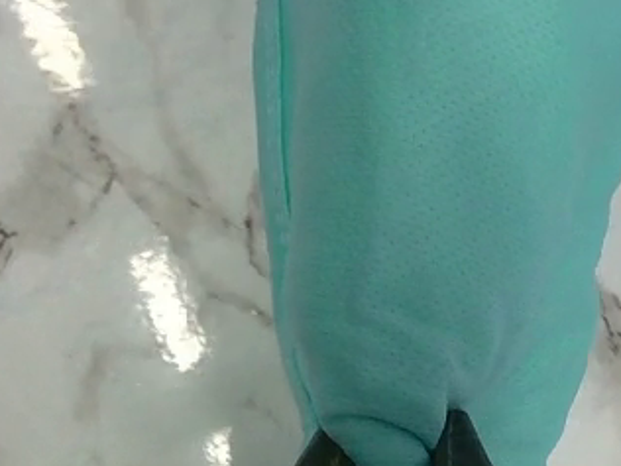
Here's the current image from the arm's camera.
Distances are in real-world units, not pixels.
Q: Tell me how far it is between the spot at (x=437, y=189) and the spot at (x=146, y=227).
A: 0.12m
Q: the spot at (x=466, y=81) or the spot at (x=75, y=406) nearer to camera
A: the spot at (x=466, y=81)
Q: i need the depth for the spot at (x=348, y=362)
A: 0.13m
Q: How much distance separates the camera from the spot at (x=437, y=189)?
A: 0.13m
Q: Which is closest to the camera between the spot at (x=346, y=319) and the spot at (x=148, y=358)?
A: the spot at (x=346, y=319)
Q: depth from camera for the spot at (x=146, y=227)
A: 0.22m
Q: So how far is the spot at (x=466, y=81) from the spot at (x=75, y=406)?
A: 0.16m
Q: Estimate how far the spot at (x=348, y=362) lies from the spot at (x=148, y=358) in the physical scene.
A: 0.12m
